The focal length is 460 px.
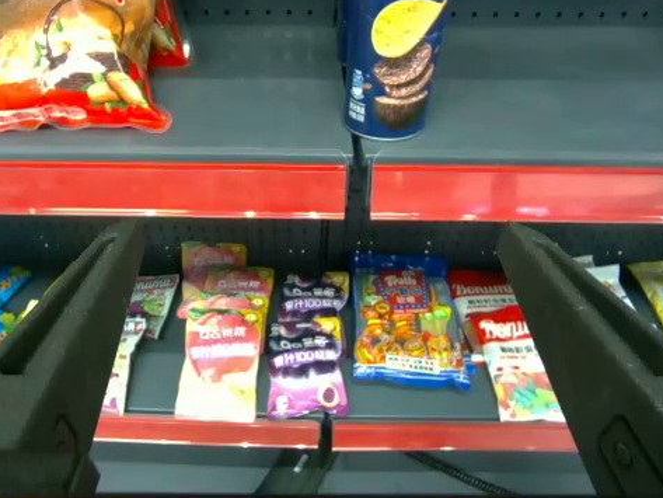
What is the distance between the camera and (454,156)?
341 millimetres

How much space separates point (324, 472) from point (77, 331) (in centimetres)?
94.1

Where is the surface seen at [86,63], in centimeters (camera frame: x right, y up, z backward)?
(-18.8, 14.2, -34.0)

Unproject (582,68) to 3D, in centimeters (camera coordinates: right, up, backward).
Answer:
(24.6, 17.9, -48.1)

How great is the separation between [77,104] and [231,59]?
172 millimetres

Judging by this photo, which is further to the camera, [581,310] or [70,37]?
[70,37]

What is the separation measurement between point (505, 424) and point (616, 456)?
2.023 feet

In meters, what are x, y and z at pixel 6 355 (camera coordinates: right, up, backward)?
(-0.057, -0.019, -0.076)

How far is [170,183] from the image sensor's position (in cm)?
33.1

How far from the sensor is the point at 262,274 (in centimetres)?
77.0

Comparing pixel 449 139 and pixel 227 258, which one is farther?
pixel 227 258

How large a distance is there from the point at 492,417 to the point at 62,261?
2.413 feet

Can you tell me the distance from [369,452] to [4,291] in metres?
0.753

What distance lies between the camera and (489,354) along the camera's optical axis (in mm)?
683

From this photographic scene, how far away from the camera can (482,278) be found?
81.0 cm

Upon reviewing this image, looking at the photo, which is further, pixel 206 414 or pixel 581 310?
pixel 206 414

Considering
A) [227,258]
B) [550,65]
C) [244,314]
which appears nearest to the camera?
[550,65]

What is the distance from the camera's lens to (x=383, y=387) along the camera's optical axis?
2.141 ft

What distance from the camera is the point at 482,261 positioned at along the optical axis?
0.837 metres

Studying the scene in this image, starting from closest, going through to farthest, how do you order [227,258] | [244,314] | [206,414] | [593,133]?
[593,133] → [206,414] → [244,314] → [227,258]

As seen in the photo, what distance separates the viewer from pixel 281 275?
2.570ft

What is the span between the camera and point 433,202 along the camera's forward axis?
343 mm

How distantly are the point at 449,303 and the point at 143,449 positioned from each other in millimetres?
659
